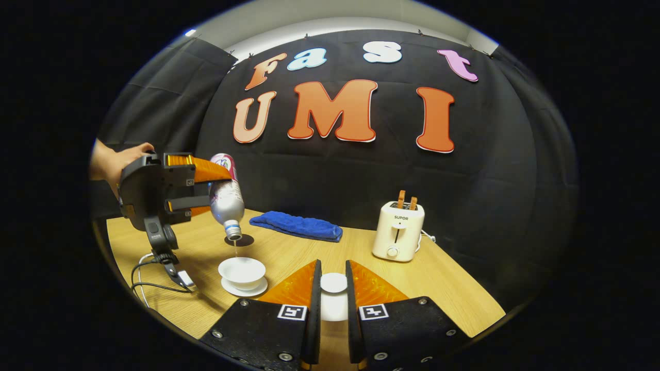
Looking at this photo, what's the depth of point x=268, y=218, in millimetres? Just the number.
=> 602
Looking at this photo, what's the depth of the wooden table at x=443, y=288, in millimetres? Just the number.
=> 227
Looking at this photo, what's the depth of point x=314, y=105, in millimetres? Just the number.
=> 614
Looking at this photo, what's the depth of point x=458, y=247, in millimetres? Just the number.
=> 474
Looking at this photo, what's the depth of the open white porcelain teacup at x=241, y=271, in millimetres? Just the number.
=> 208
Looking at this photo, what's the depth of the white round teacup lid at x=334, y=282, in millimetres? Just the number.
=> 109
